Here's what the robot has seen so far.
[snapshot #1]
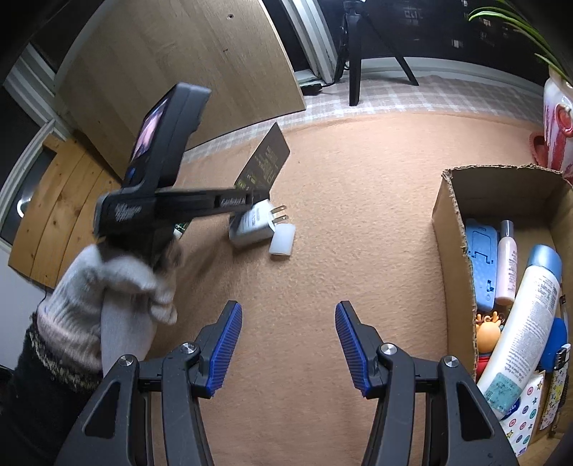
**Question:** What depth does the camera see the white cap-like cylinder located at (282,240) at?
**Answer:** 21.3 cm

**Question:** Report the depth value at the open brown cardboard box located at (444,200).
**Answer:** 12.8 cm

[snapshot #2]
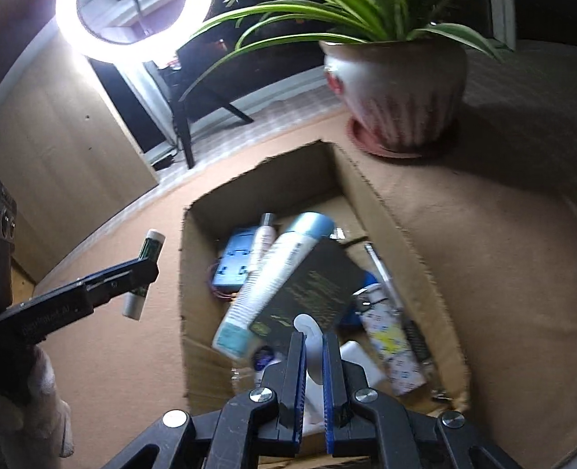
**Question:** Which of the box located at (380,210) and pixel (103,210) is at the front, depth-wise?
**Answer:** The box located at (380,210)

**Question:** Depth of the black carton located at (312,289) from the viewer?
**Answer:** 20.5 cm

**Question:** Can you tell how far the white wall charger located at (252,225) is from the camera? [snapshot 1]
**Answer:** 21.7 cm

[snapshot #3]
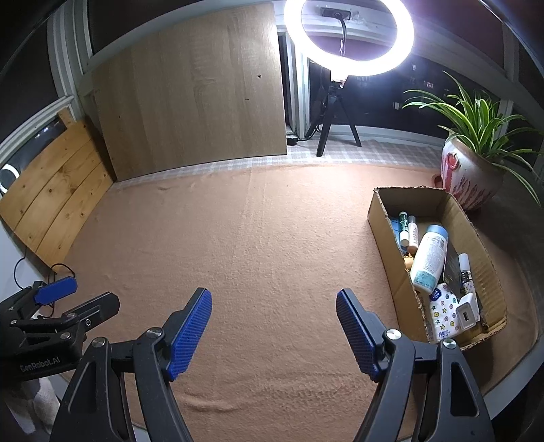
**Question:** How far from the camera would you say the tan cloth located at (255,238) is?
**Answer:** 33.8 cm

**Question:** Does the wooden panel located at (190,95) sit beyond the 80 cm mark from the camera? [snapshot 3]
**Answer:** No

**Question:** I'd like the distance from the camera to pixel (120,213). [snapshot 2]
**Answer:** 52.4 cm

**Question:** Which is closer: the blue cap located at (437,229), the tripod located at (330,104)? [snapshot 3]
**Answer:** The blue cap

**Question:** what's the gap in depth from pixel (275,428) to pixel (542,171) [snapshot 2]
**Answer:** 16.2 cm

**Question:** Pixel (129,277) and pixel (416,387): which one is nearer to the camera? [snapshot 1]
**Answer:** Pixel (416,387)

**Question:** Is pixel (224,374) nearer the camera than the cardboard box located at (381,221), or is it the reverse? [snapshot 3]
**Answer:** Pixel (224,374)

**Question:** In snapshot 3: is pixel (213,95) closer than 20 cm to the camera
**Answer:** No

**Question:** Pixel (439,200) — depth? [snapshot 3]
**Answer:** 30.1 cm

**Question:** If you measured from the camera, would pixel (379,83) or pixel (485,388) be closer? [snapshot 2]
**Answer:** Pixel (485,388)

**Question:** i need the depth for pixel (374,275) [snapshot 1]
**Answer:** 17.7 cm

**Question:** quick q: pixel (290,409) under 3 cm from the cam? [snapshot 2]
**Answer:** No

